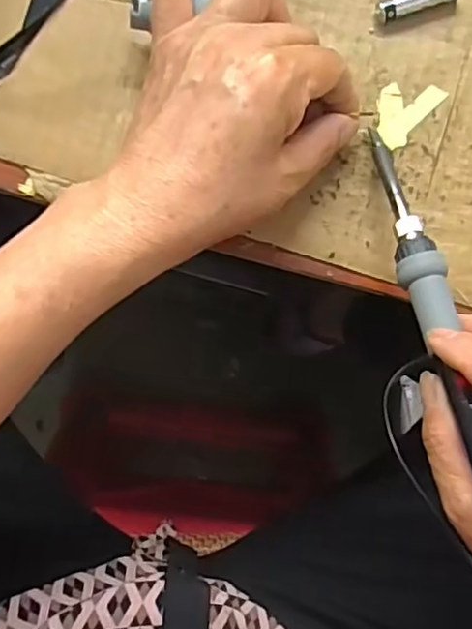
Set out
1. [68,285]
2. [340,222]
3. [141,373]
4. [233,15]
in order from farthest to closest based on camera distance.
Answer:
[141,373] → [340,222] → [233,15] → [68,285]

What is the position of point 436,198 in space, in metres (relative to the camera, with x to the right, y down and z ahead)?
(0.103, -0.059, 0.325)

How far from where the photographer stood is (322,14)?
32.5 centimetres

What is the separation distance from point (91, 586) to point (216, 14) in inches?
12.10

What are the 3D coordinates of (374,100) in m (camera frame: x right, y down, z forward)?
(0.071, -0.108, 0.326)

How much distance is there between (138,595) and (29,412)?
0.713m

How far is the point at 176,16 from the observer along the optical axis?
0.281 metres

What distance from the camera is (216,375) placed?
1.081m

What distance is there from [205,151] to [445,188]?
0.137m

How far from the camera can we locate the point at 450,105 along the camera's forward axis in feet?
1.070

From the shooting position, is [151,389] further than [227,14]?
Yes

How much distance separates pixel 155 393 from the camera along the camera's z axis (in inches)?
41.99

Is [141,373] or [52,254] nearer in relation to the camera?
[52,254]

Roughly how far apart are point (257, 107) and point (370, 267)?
0.109 metres

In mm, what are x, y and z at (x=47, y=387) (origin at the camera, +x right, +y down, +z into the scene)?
(-279, 112, 1008)

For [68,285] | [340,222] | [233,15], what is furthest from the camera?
[340,222]

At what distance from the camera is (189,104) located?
260mm

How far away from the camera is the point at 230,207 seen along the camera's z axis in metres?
0.265

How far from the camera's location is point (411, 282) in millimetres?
285

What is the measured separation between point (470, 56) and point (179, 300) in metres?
0.777

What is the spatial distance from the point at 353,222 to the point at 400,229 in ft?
0.118

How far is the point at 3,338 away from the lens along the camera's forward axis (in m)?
0.250

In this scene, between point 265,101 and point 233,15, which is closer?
point 265,101
